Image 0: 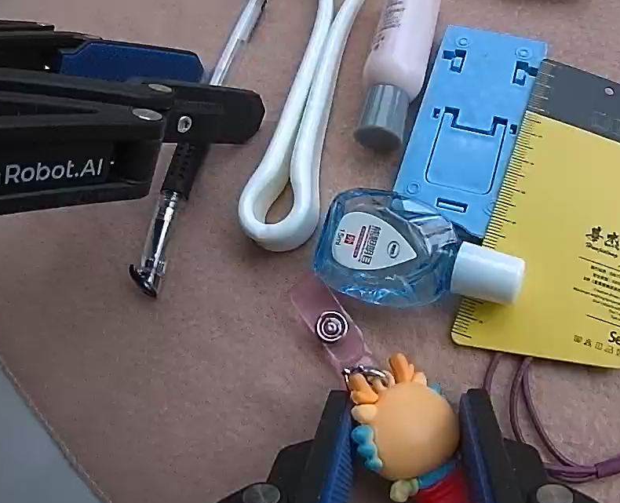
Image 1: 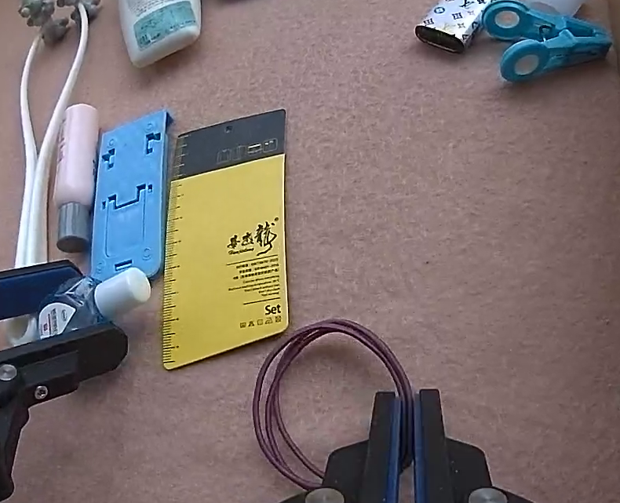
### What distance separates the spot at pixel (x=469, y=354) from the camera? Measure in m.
Approximately 0.136 m.

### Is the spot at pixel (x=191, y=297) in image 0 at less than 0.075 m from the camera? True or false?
False.

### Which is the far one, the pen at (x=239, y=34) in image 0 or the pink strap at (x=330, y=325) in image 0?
The pen, it's more distant.

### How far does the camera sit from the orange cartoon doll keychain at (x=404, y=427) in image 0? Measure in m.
About 0.102 m from the camera.

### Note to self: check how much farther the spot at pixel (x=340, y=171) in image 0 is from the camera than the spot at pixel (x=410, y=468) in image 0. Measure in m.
Approximately 0.056 m.

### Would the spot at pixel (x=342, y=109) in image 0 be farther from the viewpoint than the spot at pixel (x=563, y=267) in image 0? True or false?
True.

